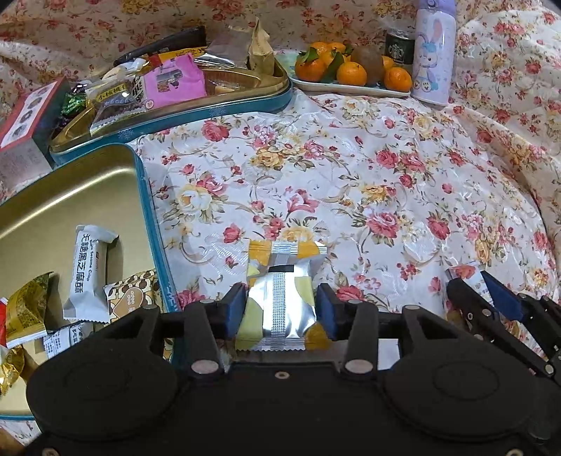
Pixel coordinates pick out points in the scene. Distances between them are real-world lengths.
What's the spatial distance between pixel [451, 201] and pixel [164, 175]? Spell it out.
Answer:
twenty-eight centimetres
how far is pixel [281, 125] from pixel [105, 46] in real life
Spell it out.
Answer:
thirty-four centimetres
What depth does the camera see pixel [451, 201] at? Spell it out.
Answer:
twenty-two centimetres
